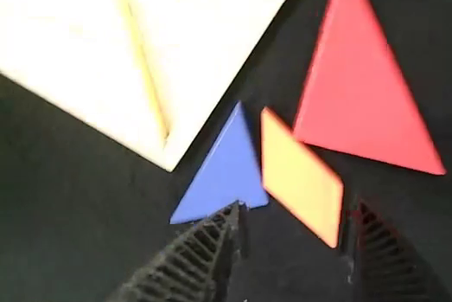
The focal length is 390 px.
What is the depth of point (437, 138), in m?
0.172
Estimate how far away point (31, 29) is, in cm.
15.1
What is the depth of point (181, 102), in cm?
16.1
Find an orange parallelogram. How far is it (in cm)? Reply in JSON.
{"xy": [301, 177], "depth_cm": 17.7}
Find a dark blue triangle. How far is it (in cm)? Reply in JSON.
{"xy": [223, 174], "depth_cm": 17.3}
